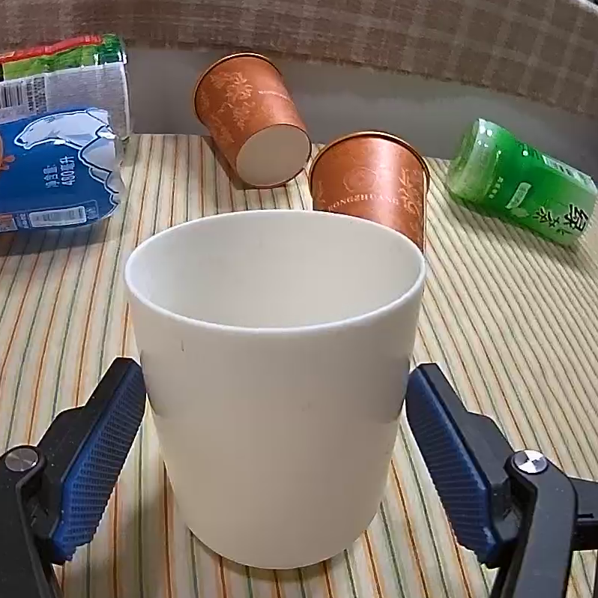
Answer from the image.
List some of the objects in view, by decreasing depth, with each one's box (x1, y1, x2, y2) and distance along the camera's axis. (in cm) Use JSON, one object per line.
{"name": "green plastic bottle", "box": [447, 118, 598, 245], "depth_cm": 31.0}
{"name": "brown paper cup", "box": [194, 53, 311, 188], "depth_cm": 28.9}
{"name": "brown paper cup", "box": [309, 131, 430, 250], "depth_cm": 22.9}

